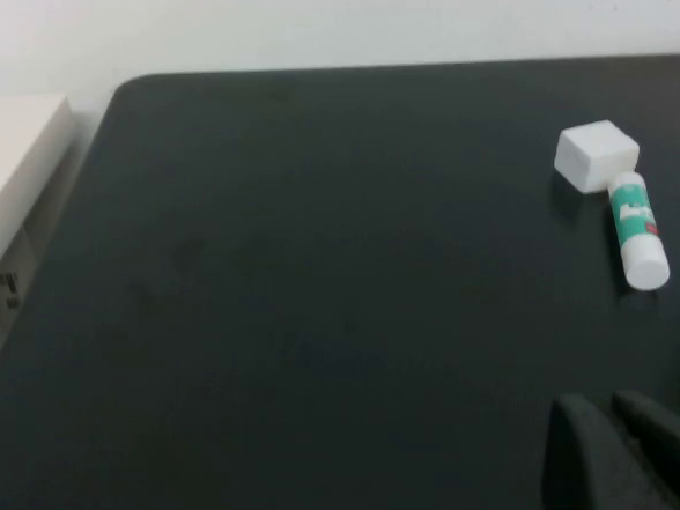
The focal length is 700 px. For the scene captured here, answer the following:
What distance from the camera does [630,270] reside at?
35.9cm

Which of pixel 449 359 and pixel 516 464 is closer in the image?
pixel 516 464

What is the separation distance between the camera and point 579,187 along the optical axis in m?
0.434

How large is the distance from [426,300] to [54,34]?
40.3 centimetres

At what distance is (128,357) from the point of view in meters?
0.333

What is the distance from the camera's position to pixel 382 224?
41.3 cm

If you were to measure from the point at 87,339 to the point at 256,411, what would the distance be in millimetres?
99

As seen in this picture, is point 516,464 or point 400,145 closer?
point 516,464

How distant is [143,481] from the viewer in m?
0.279

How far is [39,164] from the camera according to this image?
0.526 m

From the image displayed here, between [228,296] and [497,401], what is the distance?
14.6 cm

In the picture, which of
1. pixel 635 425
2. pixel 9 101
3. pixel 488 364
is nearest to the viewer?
pixel 635 425

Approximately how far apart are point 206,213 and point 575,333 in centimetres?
22.3

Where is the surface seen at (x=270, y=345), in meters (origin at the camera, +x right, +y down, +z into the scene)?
(-0.034, 0.043, 0.337)

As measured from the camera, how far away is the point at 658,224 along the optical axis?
0.404 meters

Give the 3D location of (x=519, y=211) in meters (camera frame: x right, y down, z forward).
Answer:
(0.107, -0.026, 0.420)

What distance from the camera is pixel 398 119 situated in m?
0.520

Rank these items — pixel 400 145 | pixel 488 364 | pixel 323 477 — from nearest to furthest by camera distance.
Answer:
pixel 323 477 < pixel 488 364 < pixel 400 145

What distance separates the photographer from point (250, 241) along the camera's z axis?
0.405 metres

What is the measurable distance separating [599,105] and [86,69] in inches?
16.21

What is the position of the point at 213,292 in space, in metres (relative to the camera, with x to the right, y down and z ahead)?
(-0.067, 0.020, 0.370)

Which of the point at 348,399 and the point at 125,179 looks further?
the point at 125,179

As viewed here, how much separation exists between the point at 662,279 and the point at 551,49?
0.312 m
